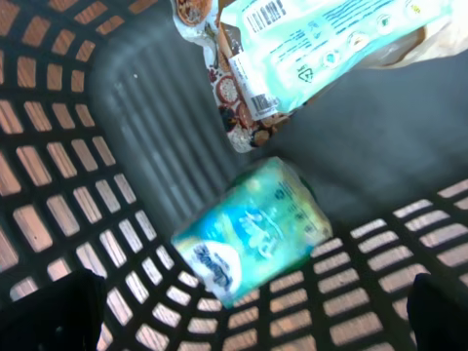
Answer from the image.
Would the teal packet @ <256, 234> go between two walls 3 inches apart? Yes
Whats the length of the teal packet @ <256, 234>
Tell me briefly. Somewhere around 3 inches.
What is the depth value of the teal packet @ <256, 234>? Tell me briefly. It's 6 inches away.
